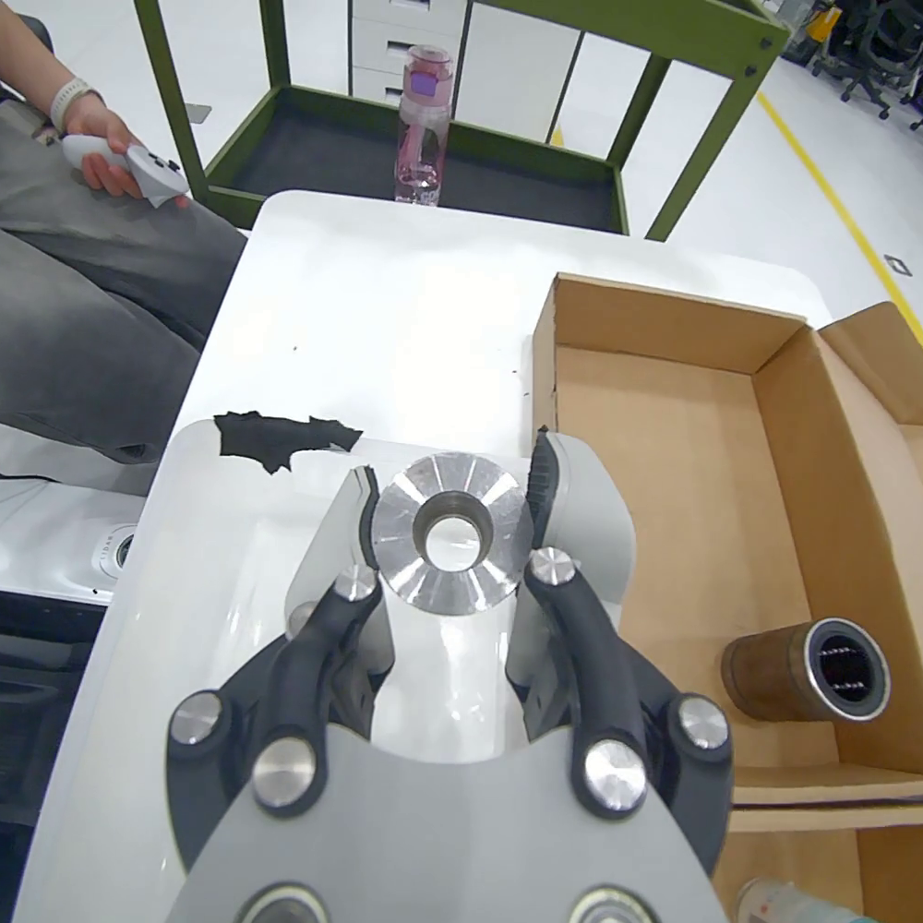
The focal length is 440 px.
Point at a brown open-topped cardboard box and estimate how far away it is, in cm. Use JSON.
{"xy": [790, 472], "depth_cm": 33.7}
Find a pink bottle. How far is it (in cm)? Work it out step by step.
Pixel: (425, 110)
Edges: (400, 123), (447, 127)
Size in the image = √((447 − 400)² + (127 − 123)²) = 47 px
Actual size ≈ 7.0 cm
Distance = focal length × actual size ÷ size in the image = 440 × 7.0 ÷ 47 = 65.5 cm
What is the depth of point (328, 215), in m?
0.421
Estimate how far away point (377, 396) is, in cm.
33.9
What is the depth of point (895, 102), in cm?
298.3
